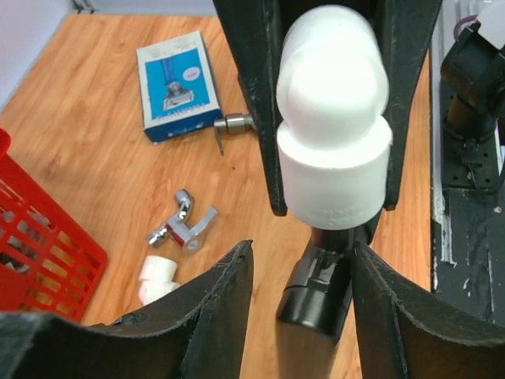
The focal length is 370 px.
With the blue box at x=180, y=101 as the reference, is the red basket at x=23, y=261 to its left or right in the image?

left

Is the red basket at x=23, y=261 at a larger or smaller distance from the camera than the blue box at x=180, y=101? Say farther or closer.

closer

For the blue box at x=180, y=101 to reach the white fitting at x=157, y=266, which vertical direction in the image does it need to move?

down

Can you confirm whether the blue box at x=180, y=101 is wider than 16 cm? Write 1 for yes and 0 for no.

0

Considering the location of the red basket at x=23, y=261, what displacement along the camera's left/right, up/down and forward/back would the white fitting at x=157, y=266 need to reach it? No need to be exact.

9 cm to the left, 2 cm up and 9 cm back

